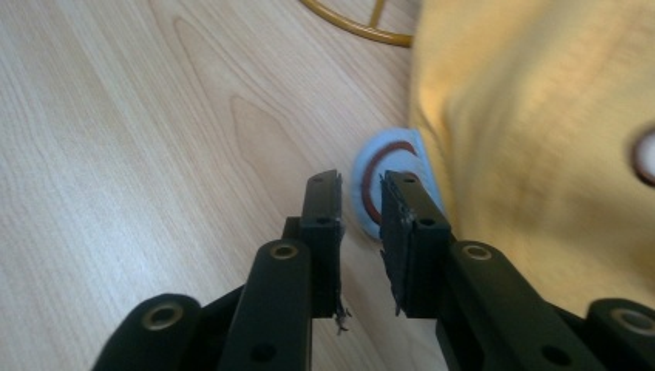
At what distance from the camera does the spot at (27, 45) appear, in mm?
~161 mm

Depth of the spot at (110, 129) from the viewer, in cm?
~14.8 cm

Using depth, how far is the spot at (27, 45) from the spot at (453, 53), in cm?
~20.1 cm

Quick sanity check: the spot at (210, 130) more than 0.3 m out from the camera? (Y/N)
N

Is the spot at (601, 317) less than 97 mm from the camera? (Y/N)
Y

